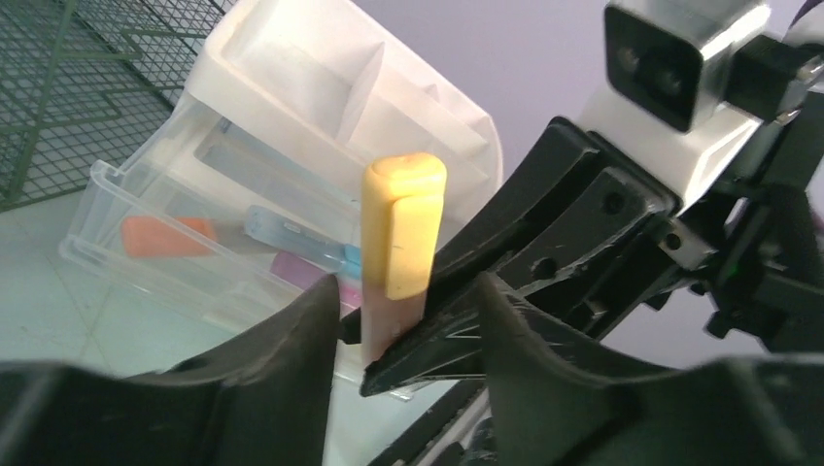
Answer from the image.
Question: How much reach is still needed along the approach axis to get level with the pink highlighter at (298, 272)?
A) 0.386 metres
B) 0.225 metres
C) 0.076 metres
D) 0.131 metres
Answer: C

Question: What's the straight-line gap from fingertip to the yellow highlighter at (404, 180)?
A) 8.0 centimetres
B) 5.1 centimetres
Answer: B

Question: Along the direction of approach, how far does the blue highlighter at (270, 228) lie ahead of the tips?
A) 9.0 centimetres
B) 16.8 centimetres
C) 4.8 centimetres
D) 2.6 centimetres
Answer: A

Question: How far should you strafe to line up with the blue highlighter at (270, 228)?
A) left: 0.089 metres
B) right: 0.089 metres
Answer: A

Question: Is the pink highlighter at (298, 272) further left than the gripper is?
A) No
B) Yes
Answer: B

